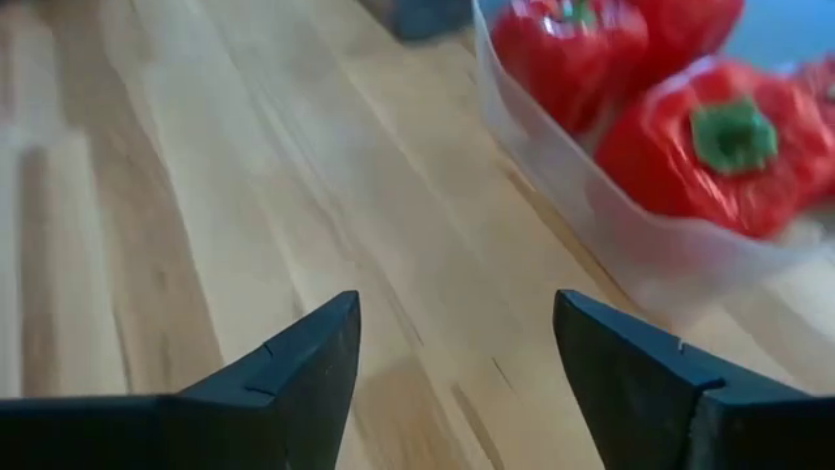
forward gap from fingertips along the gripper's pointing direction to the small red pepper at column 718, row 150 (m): 0.058
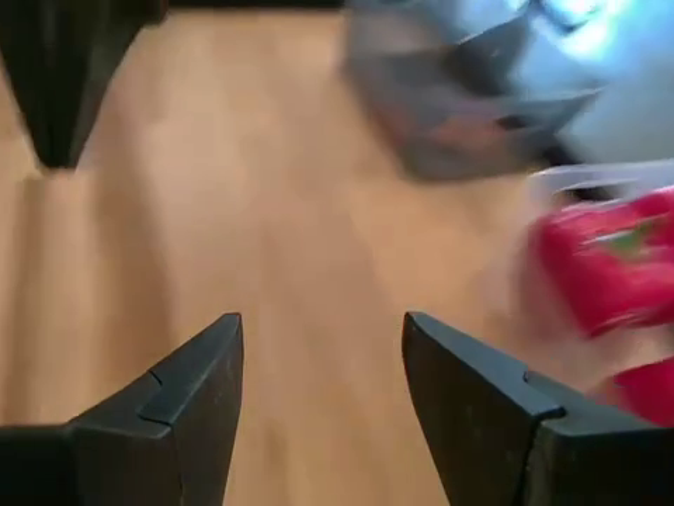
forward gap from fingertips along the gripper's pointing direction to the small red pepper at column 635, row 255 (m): 0.109
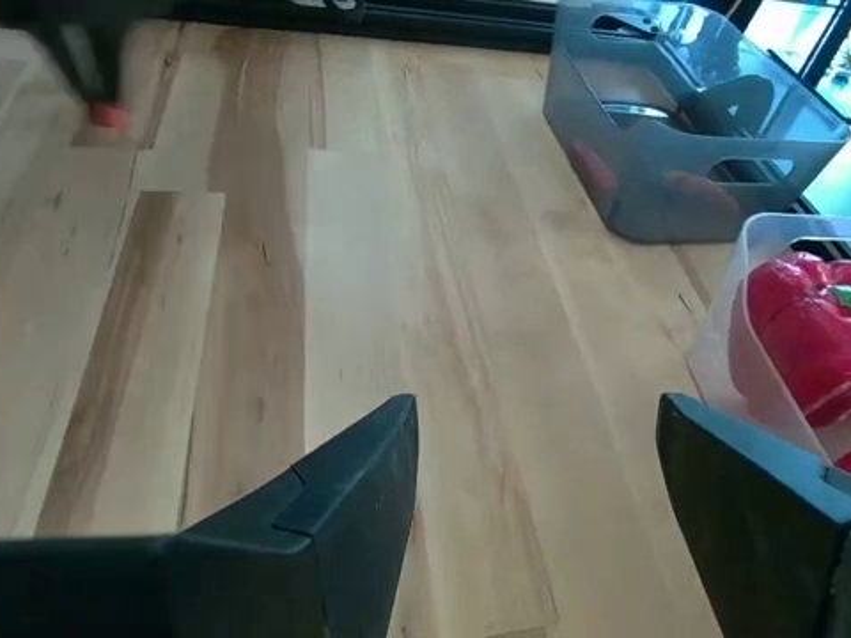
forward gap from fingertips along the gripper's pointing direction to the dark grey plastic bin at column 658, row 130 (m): 0.229
